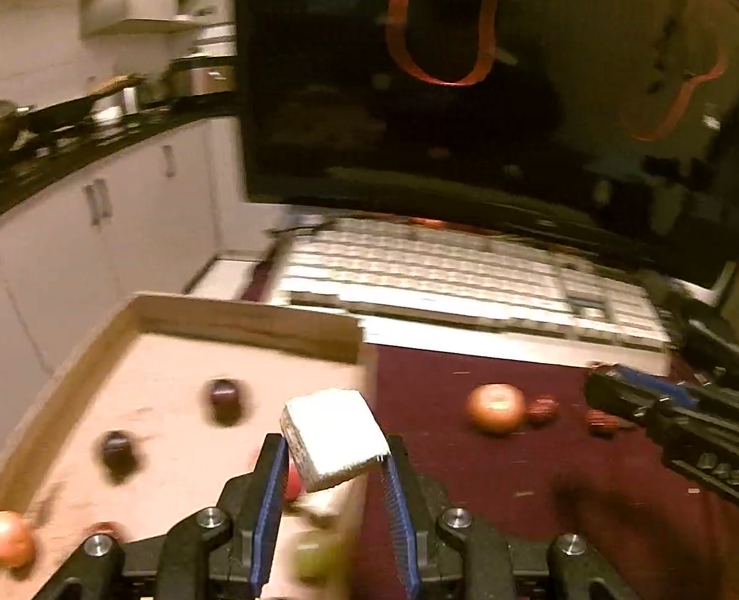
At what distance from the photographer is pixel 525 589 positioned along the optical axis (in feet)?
0.191

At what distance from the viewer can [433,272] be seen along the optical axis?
35.2 centimetres

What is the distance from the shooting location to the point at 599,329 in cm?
32.7

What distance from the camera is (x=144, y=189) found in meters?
1.054

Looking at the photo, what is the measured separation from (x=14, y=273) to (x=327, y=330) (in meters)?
0.807

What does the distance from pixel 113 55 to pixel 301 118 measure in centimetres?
162.9

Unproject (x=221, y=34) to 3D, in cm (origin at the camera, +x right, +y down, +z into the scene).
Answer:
(-72.0, -143.4, 157.0)

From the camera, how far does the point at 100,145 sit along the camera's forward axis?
0.808m

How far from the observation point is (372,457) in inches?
3.72

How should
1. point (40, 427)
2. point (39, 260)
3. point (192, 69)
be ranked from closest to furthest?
point (40, 427), point (39, 260), point (192, 69)

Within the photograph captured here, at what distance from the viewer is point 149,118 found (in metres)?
1.172

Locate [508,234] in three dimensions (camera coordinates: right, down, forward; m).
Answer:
(0.160, -0.078, 0.422)

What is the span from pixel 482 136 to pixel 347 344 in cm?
24.9

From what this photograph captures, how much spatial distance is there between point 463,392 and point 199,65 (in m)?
1.551

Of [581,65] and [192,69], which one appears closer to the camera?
[581,65]

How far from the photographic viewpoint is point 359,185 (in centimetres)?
39.7

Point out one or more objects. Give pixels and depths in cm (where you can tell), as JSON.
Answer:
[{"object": "shallow brown cardboard box", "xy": [239, 317], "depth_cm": 27.4}, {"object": "orange-pink round fruit", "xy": [7, 538]}]

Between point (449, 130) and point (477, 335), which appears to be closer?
point (477, 335)
